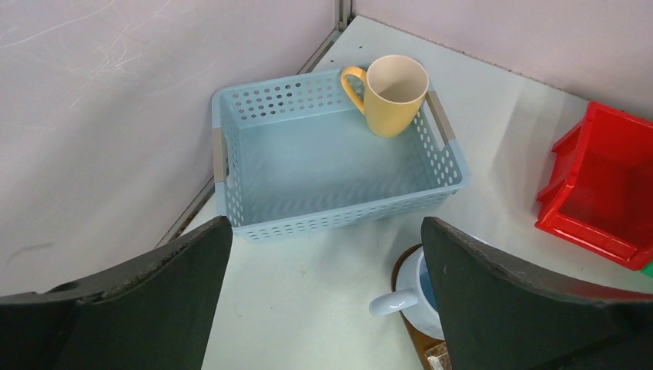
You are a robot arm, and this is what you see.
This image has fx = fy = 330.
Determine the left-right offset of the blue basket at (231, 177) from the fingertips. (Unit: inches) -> 4.8 inches left
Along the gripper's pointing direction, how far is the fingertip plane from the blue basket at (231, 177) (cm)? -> 19.9 centimeters
